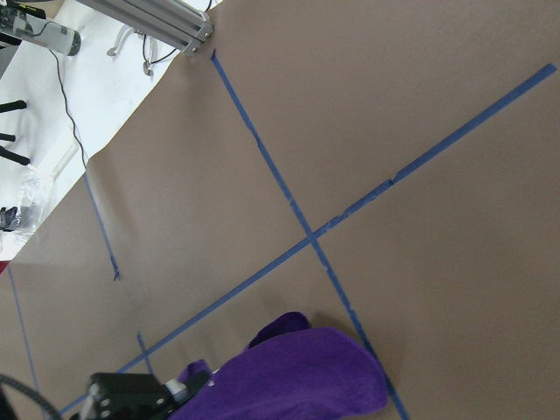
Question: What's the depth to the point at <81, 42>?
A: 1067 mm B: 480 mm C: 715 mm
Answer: A

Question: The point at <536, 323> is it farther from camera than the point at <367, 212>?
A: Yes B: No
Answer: B

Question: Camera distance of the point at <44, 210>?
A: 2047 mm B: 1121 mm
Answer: B

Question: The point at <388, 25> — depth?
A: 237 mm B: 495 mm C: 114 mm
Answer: B

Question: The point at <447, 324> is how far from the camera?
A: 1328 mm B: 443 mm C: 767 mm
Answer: B

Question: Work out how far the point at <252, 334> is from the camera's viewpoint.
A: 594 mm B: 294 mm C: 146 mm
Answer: A

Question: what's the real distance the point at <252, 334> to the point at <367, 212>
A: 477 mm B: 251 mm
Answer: B

